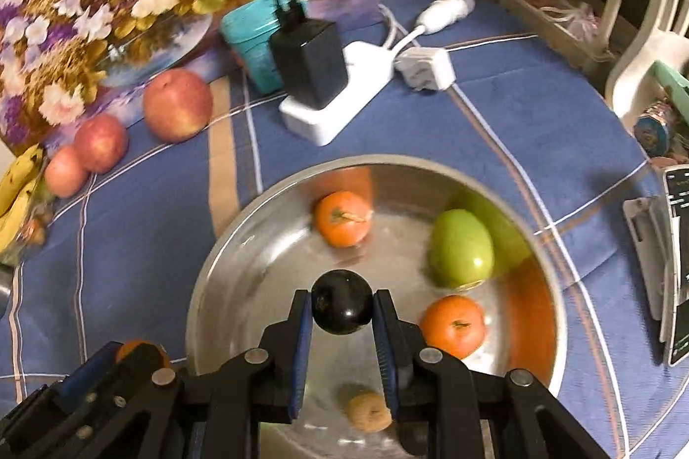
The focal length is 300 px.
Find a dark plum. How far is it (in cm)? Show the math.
Pixel: (342, 302)
Edge pixels: (342, 269), (342, 335)
Apparent size = 335 - 269 = 66 px
True size: about 2.6 cm
Depth = focal length * true size / apparent size = 300 * 2.6 / 66 = 11.8 cm
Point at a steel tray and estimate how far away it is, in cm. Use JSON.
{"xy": [221, 257], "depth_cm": 19.3}
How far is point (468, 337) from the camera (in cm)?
14.6
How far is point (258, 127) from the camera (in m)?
0.276
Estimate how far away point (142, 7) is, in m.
0.225
